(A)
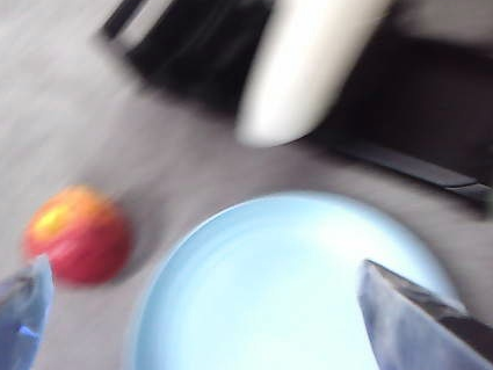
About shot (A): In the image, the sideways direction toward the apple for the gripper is left.
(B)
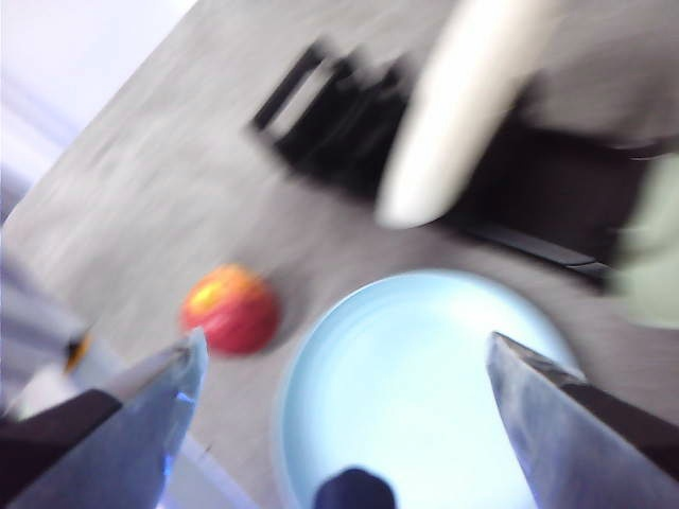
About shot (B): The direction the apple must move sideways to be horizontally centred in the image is right.
